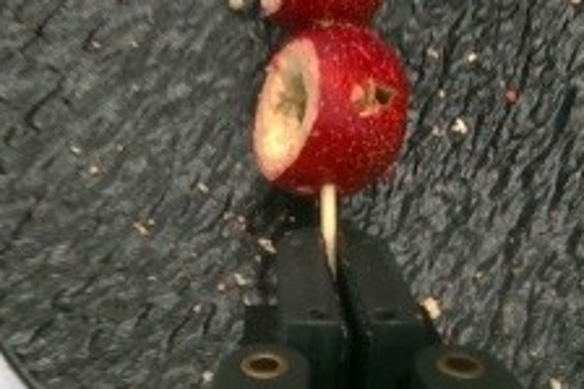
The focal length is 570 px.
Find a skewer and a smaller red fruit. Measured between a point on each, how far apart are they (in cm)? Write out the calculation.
Skewer: at (327, 197), depth: about 9.7 cm
Smaller red fruit: at (332, 105), depth: about 8.8 cm
Offset in the image plane: about 1.3 cm
Depth offset = 9.7 - 8.8 = 0.9 cm
Distance = sqrt(offset in the image plane^2 + depth offset^2) = sqrt(1.3^2 + 0.9^2) = 1.6 cm
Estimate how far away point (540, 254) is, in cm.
12.9
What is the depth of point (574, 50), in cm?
14.6
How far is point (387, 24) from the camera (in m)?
0.15
